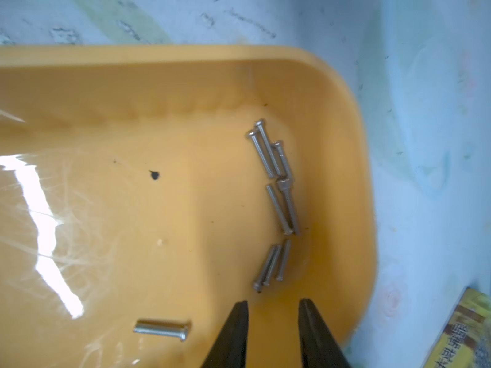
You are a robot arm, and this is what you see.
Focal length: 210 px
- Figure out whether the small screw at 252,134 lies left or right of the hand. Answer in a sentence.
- From the hand's current position, the small screw at 252,134 is to the left.
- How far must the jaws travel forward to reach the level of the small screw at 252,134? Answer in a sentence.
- Counting only the direction the gripper points, the small screw at 252,134 is ahead of the jaw tips by 9.3 cm.
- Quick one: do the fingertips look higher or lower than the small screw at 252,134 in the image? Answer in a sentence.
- The fingertips are lower in the image.
